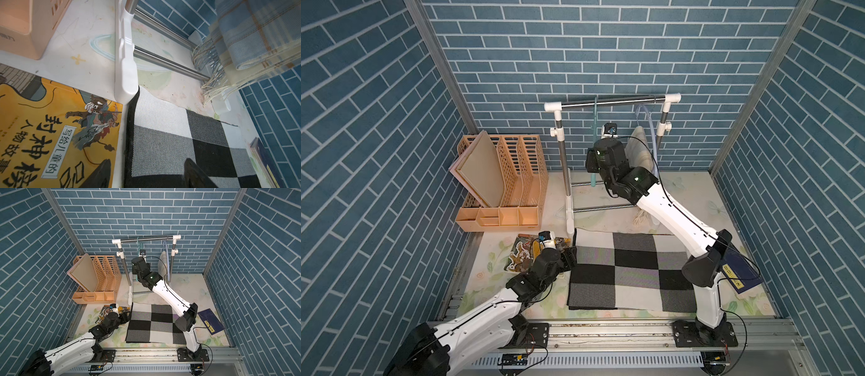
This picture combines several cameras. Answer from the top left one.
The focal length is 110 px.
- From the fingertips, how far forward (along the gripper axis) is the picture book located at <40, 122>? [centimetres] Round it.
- To be level with the picture book located at <40, 122>, the gripper must still advance 4 cm.
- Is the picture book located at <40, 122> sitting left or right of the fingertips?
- From the hand's current position, the picture book located at <40, 122> is to the left.
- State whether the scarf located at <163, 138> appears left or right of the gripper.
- To center on the scarf located at <163, 138>, the arm must translate right.
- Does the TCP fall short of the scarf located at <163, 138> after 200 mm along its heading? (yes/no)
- No.
